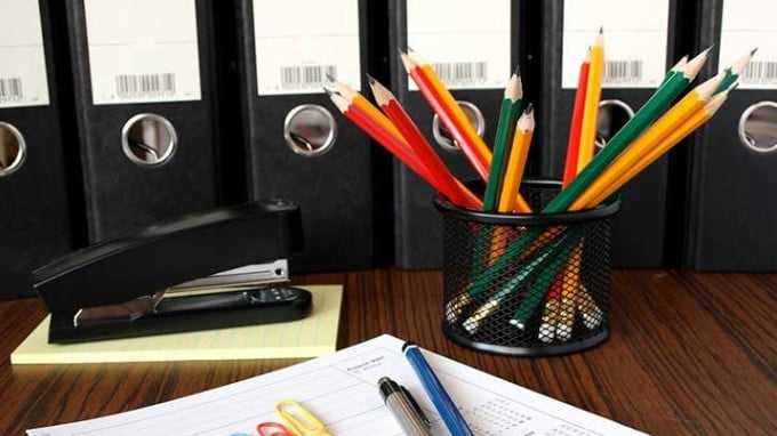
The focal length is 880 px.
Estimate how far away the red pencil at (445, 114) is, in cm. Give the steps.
Opposite edges: (402, 52), (489, 174)
True span parallel to the image plane ~ 9.9 cm
Span in pixels = sqrt((489 - 402)**2 + (174 - 52)**2) = 150 px
Distance from the camera = focal length * true span / span in pixels = 880 * 9.9 / 150 = 58.1 cm
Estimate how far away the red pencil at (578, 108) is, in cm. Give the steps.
Opposite edges: (588, 50), (569, 182)
True span parallel to the image plane ~ 8.8 cm
Span in pixels = sqrt((588 - 569)**2 + (182 - 50)**2) = 133 px
Distance from the camera = focal length * true span / span in pixels = 880 * 8.8 / 133 = 58.2 cm
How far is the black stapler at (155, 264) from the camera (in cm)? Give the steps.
Opposite edges: (34, 278), (303, 243)
True span parallel to the image plane ~ 17.5 cm
Span in pixels = sqrt((303 - 34)**2 + (278 - 243)**2) = 271 px
Distance from the camera = focal length * true span / span in pixels = 880 * 17.5 / 271 = 56.8 cm
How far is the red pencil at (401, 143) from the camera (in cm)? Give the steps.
Opposite edges: (336, 89), (482, 206)
True span parallel to the image plane ~ 12.0 cm
Span in pixels = sqrt((482 - 336)**2 + (206 - 89)**2) = 187 px
Distance from the camera = focal length * true span / span in pixels = 880 * 12.0 / 187 = 56.5 cm
